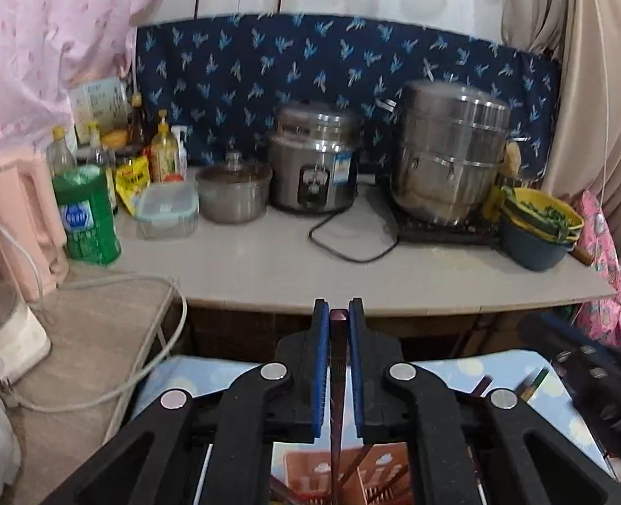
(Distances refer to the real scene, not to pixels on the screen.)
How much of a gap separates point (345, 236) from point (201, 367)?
447 mm

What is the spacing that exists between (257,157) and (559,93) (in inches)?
42.73

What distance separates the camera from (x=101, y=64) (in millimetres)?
699

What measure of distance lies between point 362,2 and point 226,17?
1.459 ft

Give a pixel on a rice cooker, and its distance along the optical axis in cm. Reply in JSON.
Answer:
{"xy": [314, 164], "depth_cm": 74.1}

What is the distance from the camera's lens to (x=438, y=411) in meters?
0.065

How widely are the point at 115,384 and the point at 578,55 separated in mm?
1405

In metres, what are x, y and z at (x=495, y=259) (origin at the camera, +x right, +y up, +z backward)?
(0.455, -0.025, -0.719)

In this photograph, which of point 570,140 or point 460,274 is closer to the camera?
point 460,274

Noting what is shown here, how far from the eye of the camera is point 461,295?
1.972ft

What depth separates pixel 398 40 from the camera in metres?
0.801

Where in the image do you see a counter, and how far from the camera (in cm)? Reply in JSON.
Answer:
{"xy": [283, 264], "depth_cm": 65.5}

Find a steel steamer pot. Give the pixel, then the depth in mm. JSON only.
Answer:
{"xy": [454, 154], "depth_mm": 634}

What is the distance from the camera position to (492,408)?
0.202ft

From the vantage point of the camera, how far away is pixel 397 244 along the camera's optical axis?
0.738 meters

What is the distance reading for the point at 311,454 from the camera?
24.0cm

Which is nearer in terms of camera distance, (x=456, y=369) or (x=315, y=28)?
(x=456, y=369)

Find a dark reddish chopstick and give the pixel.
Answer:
(335, 415)

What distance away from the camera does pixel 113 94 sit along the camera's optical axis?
2.615 ft

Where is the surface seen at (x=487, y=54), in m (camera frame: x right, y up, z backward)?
(0.568, 0.636, -0.801)

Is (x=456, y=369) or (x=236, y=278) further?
(x=236, y=278)
